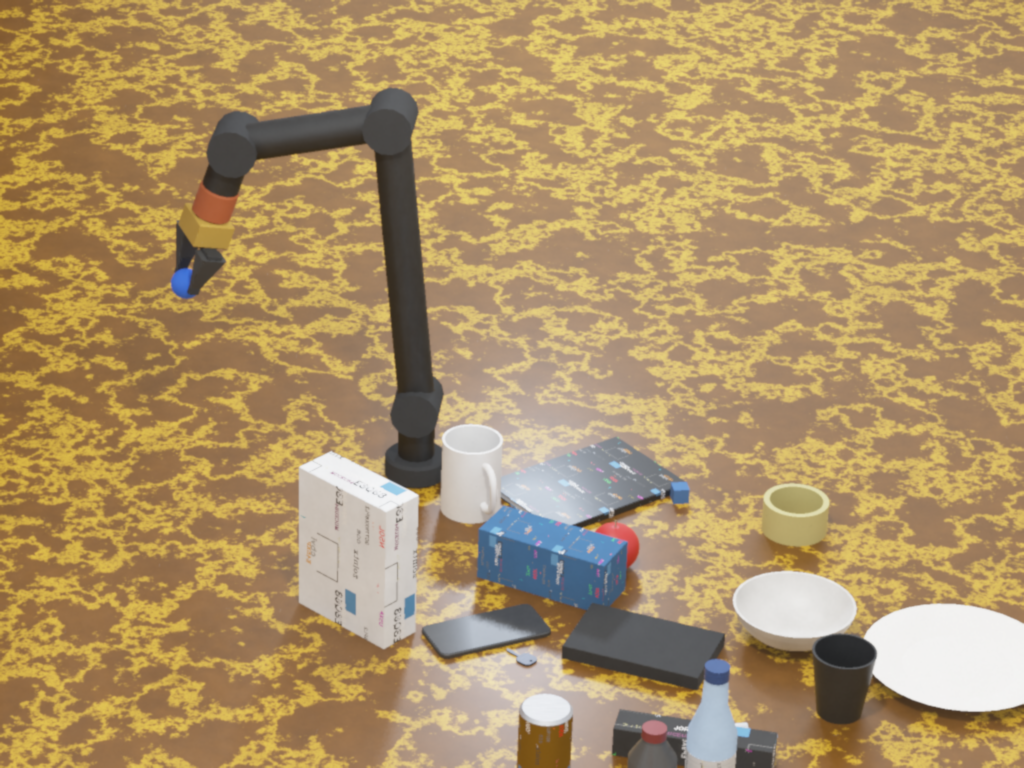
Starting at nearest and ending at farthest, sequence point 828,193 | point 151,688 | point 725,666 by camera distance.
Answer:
point 725,666, point 151,688, point 828,193

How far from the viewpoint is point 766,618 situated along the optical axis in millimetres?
4225

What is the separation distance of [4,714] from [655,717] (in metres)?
0.823

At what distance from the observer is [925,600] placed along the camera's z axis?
4.289 m

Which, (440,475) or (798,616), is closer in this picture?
(798,616)

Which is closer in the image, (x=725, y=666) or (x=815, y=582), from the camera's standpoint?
(x=725, y=666)

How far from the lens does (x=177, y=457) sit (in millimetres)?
4564

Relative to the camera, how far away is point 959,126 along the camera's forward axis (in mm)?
5725

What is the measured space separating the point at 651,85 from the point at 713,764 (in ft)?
7.657

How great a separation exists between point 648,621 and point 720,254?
1.179 meters

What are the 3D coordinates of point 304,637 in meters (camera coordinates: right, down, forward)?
(-0.275, 0.335, 4.156)

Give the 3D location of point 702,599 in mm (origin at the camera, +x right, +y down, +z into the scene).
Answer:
(259, 293, 4272)

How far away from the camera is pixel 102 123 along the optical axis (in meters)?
5.606

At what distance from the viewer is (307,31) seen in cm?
602.1

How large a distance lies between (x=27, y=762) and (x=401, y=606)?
1.790ft

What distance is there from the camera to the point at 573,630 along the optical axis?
4.155 meters

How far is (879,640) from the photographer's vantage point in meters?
4.168

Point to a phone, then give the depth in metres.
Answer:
(486, 631), 4.168 metres
